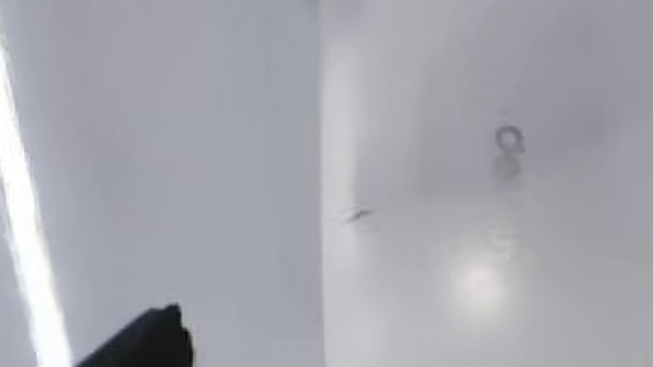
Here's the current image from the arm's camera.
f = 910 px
What vertical correction in the tool frame aligns the tool tip with the white eraser? [inches] Answer in a sentence.
To bring the jaws onto the white eraser vertically in the wrist view, the gripper should travel 0.9 inches up.
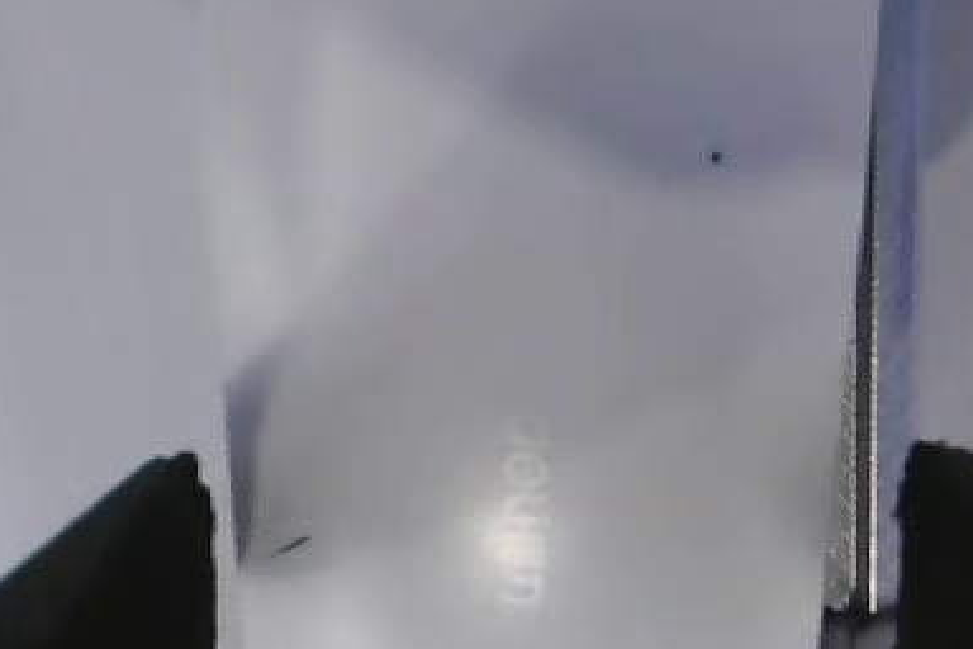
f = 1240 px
What vertical correction in the tool frame aligns the tool tip with the eraser? [inches] Answer in a sentence.
To bring the jaws onto the eraser vertically in the wrist view, the gripper should travel 0.9 inches up.
